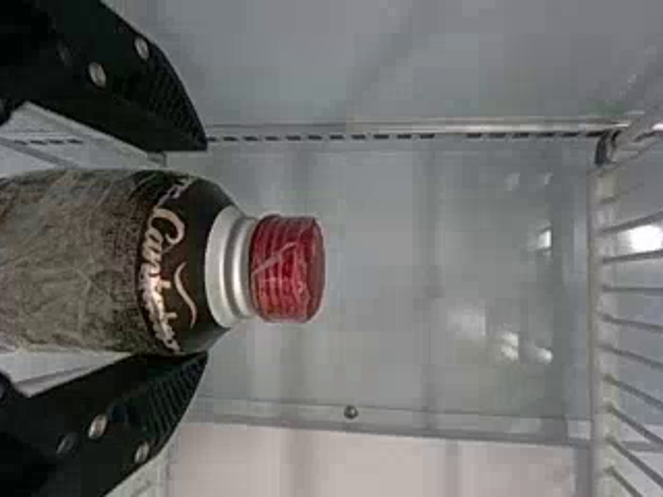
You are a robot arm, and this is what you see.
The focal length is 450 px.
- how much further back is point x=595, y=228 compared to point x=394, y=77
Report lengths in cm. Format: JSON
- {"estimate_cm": 4.8}
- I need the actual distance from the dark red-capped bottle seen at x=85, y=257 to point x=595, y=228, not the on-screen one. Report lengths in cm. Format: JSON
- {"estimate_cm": 26.0}
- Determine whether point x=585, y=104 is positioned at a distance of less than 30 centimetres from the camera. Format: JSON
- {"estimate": true}
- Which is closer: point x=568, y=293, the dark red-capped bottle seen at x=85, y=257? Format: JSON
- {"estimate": "dark red-capped bottle seen at x=85, y=257"}
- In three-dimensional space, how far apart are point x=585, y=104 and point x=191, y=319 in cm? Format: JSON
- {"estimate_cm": 21.7}
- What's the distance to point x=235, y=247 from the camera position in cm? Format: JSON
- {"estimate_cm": 14.9}
